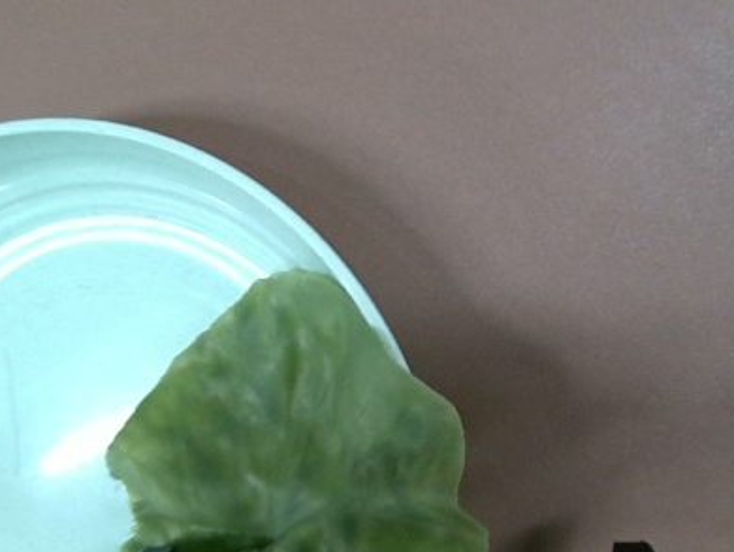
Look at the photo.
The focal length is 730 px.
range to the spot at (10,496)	22.1 centimeters
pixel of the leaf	(303,549)
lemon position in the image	not in view
